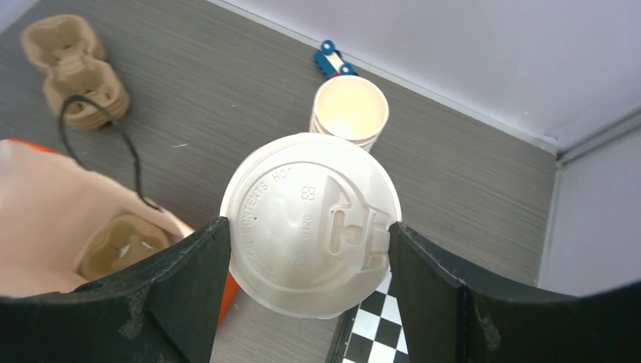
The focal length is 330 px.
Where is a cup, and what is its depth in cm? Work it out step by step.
Position in the image: (350, 110)
Endpoints: (314, 97), (386, 121)
Span in the image = √((386 − 314)² + (121 − 97)²) = 76 px
True span ≈ 8.9 cm
Depth = focal length × true span / span in the image = 330 × 8.9 / 76 = 38.6 cm
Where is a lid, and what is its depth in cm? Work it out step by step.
Position in the image: (310, 207)
Endpoints: (286, 313), (329, 136)
Span in the image = √((329 − 286)² + (313 − 136)²) = 182 px
True span ≈ 8.4 cm
Depth = focal length × true span / span in the image = 330 × 8.4 / 182 = 15.2 cm
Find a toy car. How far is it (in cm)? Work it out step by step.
Position in the image: (328, 58)
Endpoints: (322, 73), (341, 57)
Span in the image = √((341 − 322)² + (73 − 57)²) = 25 px
True span ≈ 4.6 cm
Depth = focal length × true span / span in the image = 330 × 4.6 / 25 = 60.7 cm
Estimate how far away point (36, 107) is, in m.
0.58
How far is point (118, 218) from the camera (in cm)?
48.3
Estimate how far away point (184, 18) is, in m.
0.69
